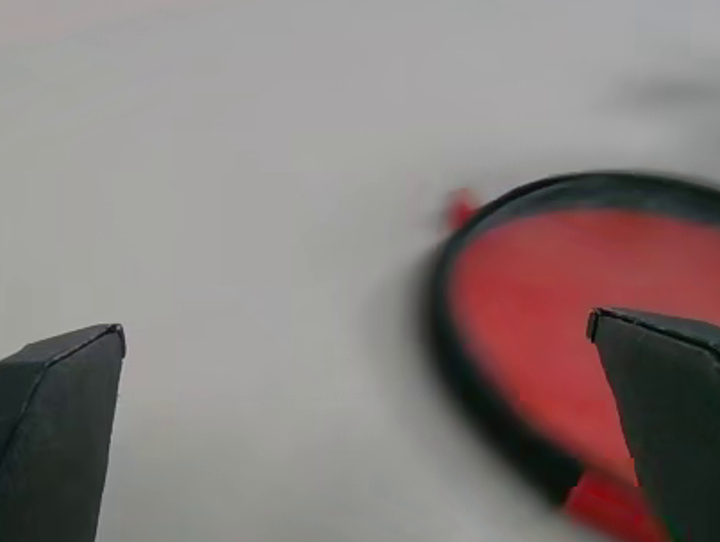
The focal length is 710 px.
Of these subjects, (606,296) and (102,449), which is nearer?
(102,449)

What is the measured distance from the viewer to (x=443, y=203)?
0.317m

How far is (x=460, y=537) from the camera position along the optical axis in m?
0.186

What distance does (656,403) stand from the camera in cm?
9.1

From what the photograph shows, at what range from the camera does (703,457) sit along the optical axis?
0.264 feet

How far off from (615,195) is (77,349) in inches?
10.82

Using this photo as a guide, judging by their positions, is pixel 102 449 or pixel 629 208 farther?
pixel 629 208

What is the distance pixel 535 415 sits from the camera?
0.206 m

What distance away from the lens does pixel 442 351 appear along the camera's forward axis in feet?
0.770

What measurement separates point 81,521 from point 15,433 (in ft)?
0.061

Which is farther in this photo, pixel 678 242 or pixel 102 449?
pixel 678 242

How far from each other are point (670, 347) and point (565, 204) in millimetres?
228

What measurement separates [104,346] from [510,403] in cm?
14.0

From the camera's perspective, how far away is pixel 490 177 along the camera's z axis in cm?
33.9

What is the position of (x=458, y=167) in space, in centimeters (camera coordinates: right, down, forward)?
(4.7, -4.9, 34.4)

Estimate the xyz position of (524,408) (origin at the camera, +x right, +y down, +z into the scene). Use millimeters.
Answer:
(47, 40, 207)

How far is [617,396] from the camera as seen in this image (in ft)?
0.333

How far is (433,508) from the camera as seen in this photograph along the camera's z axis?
192 mm

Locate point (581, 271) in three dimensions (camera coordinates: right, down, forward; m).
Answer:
(0.082, 0.000, 0.270)
